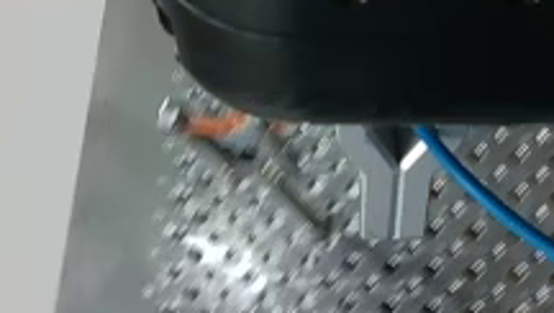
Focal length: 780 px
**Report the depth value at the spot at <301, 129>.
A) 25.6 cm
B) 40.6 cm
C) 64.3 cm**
B)

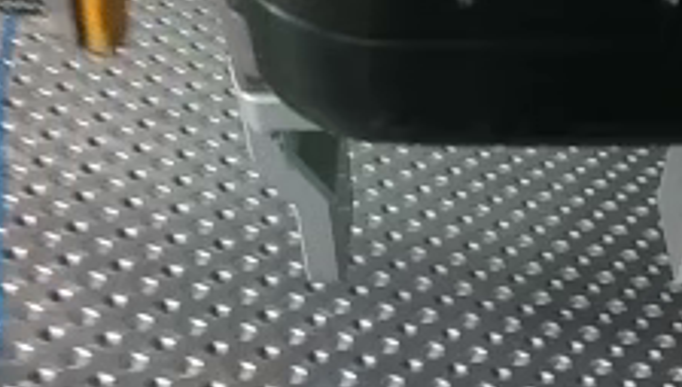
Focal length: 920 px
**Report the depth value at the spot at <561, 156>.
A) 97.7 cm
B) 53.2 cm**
B)

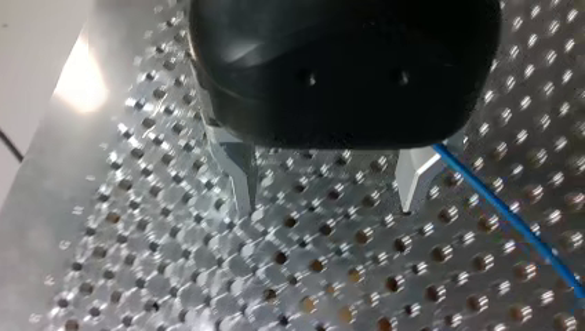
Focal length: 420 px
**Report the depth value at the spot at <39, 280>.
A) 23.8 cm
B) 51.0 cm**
A)

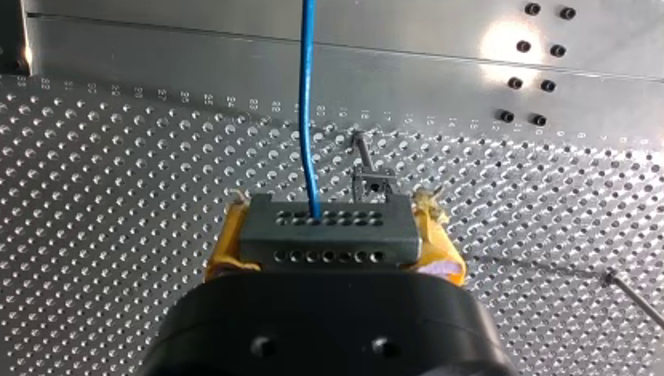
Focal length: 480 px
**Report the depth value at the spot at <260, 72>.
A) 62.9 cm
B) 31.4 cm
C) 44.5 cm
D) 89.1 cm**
C)

